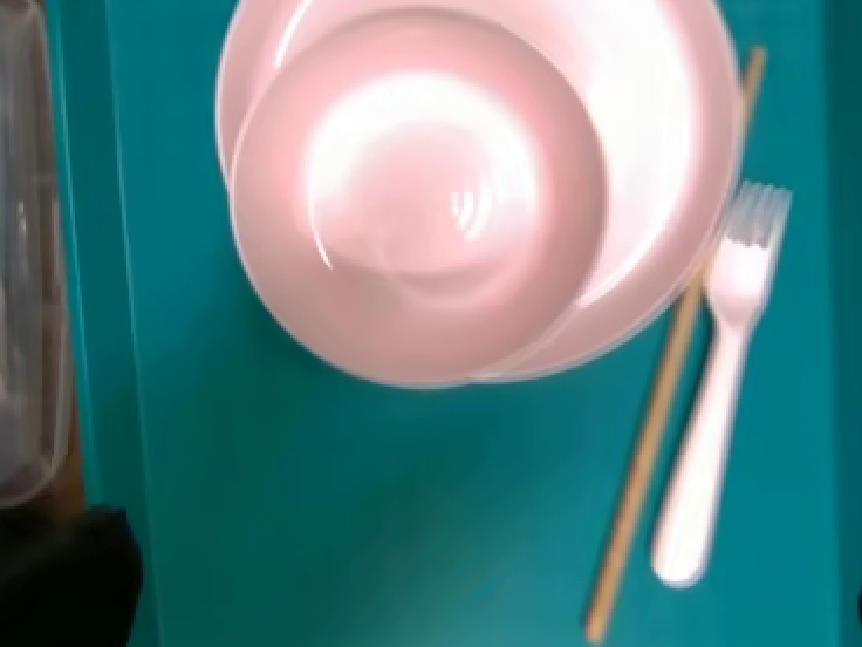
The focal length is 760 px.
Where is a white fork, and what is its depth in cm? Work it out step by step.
Position in the image: (739, 284)
Edge pixels: (668, 585), (761, 186)
Apparent size = sqrt((761 - 668)**2 + (585 - 186)**2) = 410 px
Physical size ~ 16.0 cm
Distance = focal length * physical size / apparent size = 760 * 16.0 / 410 = 29.7 cm
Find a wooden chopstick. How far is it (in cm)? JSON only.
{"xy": [685, 315], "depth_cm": 29.5}
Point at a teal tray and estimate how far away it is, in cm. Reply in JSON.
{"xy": [373, 521], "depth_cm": 29.2}
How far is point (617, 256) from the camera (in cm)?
29.1
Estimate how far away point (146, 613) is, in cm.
28.3
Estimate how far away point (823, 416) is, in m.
0.31
